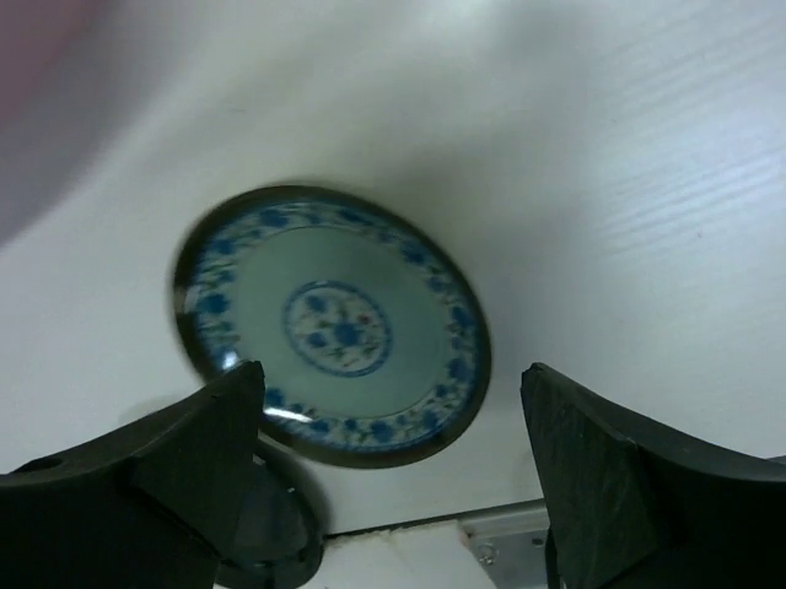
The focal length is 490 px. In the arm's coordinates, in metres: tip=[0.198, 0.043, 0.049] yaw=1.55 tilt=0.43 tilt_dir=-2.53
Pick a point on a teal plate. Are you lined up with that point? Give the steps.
Teal plate: pixel (307, 281)
Going straight down, the gripper lands at: (431, 283)
Error right in the image ≈ -0.056 m
Error up in the image ≈ -0.006 m
Image right, in the arm's axes = (cos(yaw), sin(yaw)) = (cos(1.55), sin(1.55)) = (0.021, 1.000)
Image up, in the arm's axes = (-sin(yaw), cos(yaw)) = (-1.000, 0.021)
Move = error right × image right + error up × image up = -0.056 × (0.021, 1.000) + (-0.006) × (-1.000, 0.021) = (0.005, -0.056) m
New position = tip + move = (0.198, 0.043) + (0.005, -0.056) = (0.203, -0.013) m
Distance to move = √(0.005² + (-0.056)²) = 0.056 m
Lined up (within 0.02 m)? 0.056 ≥ 0.02, so no
